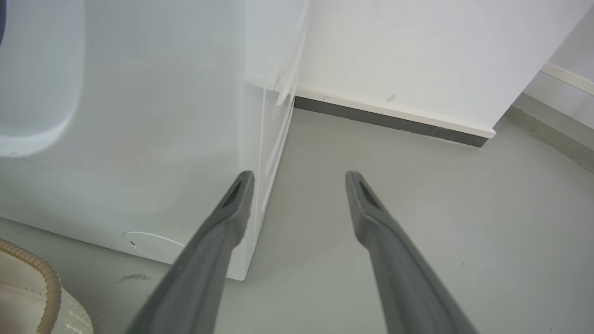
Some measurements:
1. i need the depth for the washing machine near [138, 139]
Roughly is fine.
About 17 cm
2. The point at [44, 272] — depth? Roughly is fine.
About 23 cm
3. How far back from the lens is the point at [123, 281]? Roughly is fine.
About 36 cm
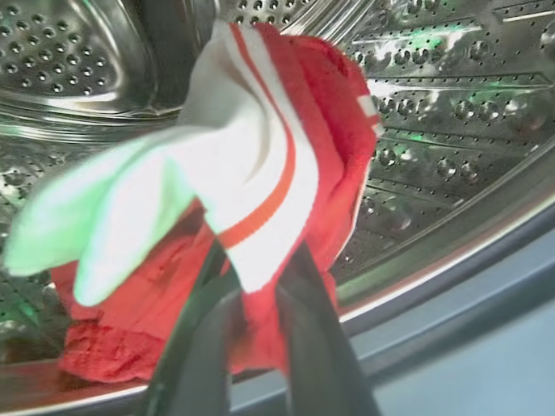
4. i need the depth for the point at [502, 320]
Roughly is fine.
About 18 cm
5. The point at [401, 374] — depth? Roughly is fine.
About 19 cm
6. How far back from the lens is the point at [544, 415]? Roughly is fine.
About 16 cm
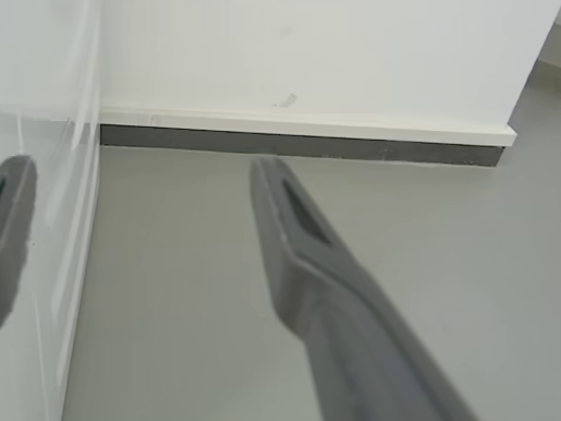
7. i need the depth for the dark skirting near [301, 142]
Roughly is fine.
About 96 cm
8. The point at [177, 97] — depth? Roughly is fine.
About 88 cm
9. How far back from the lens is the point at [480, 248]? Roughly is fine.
About 89 cm
